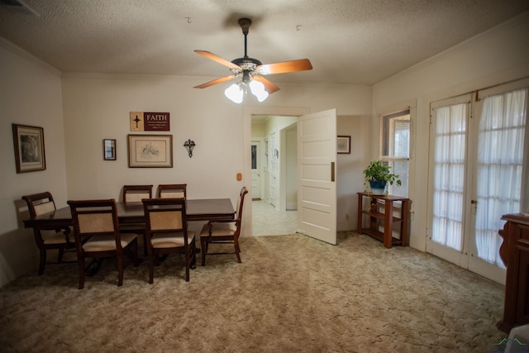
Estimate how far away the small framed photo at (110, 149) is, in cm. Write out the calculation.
Endpoints: (109, 138), (109, 160)
Real span ≈ 33.4 cm
Span in the image = 160 - 138 = 22 px
Focal length ≈ 250 px
Depth = focal length · real span / span in the image = 250 · 33.4 / 22 = 379.5 cm
